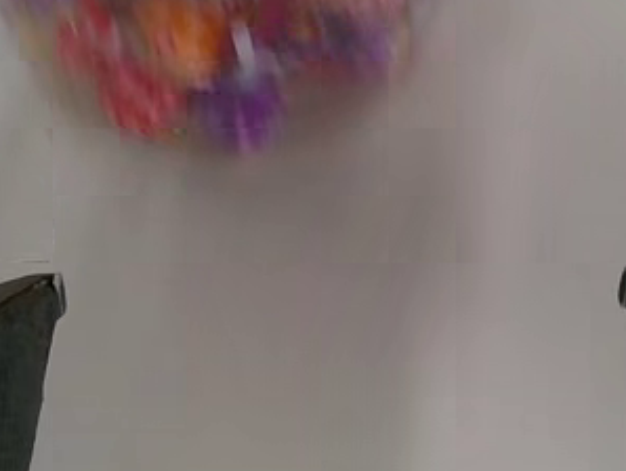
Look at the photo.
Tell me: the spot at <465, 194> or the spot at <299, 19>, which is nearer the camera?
The spot at <299, 19>.
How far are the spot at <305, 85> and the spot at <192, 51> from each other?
30 mm.
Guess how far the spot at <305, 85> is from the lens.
205 mm.
